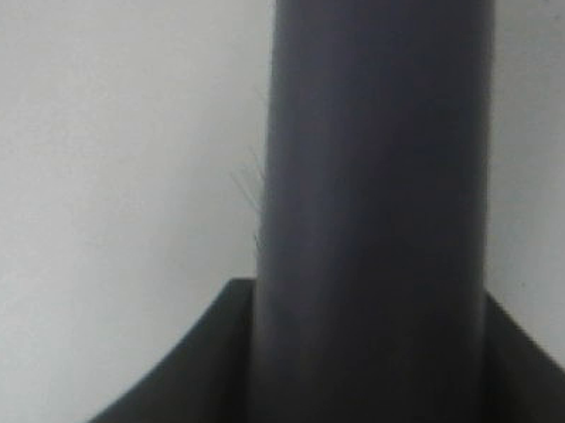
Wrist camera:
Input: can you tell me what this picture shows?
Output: a wide, dark, smooth bar-like shape runs up the view in front of a plain pale grey surface, with darker shapes slanting out on both sides at the bottom.
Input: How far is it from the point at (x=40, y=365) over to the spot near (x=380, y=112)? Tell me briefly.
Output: I'd say 0.169 m.
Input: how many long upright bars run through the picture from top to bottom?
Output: just one
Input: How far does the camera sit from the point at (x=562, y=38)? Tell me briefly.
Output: Estimated at 0.206 m.
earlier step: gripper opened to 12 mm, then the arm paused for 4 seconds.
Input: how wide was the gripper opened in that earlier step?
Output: it was opened to 12 mm.
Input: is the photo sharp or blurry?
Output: it's pretty blurry, with soft edges and not much detail.
